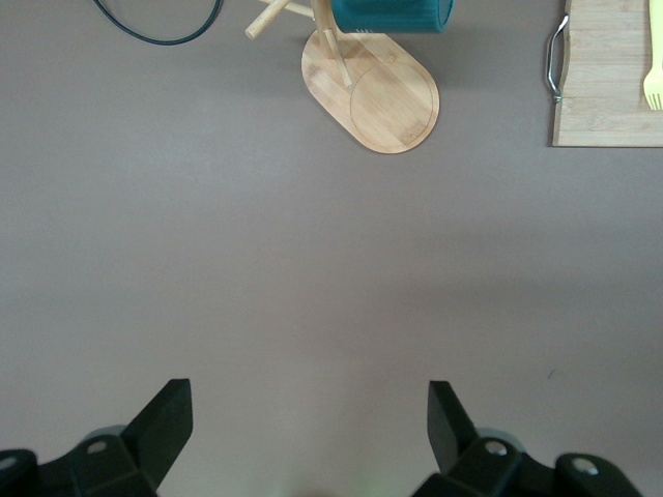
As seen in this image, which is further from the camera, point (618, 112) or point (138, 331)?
point (138, 331)

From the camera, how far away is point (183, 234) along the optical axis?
62.7 cm

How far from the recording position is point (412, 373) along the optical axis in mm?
653

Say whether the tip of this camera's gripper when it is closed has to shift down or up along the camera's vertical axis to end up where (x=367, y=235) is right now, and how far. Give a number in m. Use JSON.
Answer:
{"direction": "up", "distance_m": 0.089}

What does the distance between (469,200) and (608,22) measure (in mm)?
297

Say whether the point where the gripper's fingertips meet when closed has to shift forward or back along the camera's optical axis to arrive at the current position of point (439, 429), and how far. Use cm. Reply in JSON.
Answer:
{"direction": "back", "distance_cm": 2.9}

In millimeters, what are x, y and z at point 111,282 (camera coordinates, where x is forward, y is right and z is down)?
(643, -360, 47)

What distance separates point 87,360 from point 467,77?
75.2 cm

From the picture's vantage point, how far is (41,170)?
0.617 meters

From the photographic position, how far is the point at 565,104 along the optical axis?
56.3 centimetres

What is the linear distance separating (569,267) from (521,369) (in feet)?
0.586

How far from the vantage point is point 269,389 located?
665 mm

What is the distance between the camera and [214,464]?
0.691 meters

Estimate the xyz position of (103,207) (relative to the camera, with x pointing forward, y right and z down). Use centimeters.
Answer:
(62.4, -36.3, -7.1)

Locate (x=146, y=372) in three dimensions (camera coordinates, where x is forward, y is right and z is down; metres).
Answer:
(0.667, -0.314, 0.199)

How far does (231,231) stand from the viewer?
2.049 feet

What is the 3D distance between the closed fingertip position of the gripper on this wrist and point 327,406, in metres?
0.538

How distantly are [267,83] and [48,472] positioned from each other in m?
0.574

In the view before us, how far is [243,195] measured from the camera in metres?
0.615

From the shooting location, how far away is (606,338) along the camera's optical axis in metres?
0.633

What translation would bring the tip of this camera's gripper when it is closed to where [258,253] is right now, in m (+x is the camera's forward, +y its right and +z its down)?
(0.465, -0.109, -0.062)

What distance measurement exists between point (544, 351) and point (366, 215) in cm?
36.1

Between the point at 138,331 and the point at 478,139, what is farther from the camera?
the point at 138,331

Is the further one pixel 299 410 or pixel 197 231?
pixel 299 410

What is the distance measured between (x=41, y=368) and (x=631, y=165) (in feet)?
3.254
